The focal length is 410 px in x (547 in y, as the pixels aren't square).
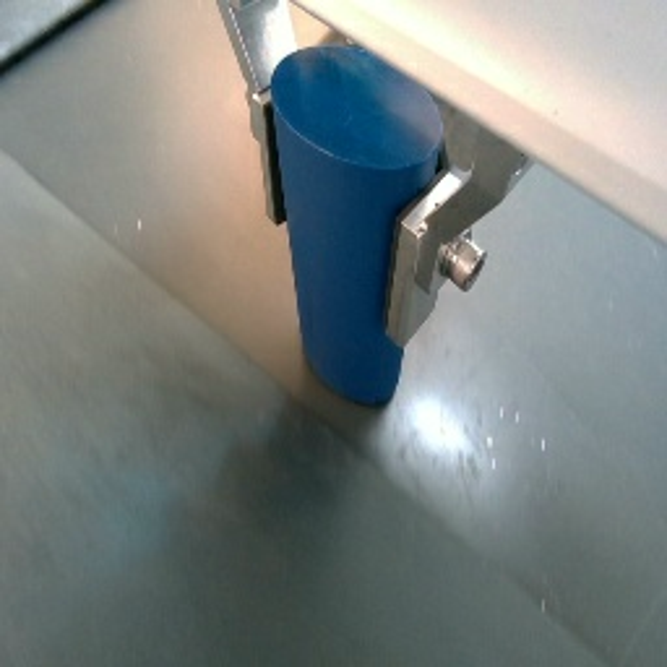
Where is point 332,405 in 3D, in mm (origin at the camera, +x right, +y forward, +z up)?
(3, 189, -25)

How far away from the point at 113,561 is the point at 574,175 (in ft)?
0.35

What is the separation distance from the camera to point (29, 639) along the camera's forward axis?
0.07m

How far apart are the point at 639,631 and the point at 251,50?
0.691 feet

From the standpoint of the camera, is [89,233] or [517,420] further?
[89,233]

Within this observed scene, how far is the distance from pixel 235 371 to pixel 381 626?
95 mm

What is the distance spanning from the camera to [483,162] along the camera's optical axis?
0.309 ft

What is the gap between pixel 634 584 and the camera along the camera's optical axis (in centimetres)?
16.0

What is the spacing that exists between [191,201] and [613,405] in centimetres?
23.7

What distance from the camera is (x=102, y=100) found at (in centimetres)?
27.8

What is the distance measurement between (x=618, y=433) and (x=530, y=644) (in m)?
0.10

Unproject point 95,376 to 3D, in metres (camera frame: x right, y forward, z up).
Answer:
(-0.075, 0.131, -0.011)

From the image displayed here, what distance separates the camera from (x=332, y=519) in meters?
0.13

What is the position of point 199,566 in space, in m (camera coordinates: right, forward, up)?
(-0.031, 0.098, -0.043)

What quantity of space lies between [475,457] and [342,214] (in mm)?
113

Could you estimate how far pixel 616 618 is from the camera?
15.5cm

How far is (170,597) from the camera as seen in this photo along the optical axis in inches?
3.53

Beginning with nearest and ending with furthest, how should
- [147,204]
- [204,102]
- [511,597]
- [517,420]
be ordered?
[511,597] → [517,420] → [147,204] → [204,102]

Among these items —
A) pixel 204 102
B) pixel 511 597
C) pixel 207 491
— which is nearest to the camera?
pixel 207 491

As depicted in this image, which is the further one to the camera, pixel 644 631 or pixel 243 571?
pixel 644 631

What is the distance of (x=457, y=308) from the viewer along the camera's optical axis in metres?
0.21

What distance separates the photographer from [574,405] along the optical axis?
0.19 metres

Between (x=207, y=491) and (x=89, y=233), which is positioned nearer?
(x=207, y=491)
